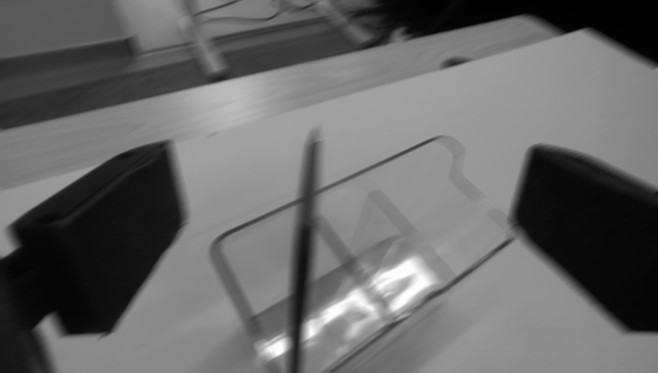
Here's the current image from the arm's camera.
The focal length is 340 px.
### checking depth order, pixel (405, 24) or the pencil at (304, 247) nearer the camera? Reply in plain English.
That's the pencil at (304, 247).

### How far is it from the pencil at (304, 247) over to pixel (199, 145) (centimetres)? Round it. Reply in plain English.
It's about 19 cm.

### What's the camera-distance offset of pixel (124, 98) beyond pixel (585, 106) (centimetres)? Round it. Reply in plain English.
90 cm more distance.

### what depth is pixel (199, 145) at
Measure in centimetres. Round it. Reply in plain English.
It's about 29 cm away.

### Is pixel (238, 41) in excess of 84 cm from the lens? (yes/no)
yes

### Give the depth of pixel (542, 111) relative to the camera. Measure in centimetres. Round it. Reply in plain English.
Its depth is about 38 cm.

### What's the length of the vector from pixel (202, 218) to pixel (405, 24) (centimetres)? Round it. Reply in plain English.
I get 188 cm.

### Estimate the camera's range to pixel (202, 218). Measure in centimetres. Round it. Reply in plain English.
25 cm from the camera.

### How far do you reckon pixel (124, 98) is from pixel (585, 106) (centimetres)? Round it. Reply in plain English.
Around 144 cm.

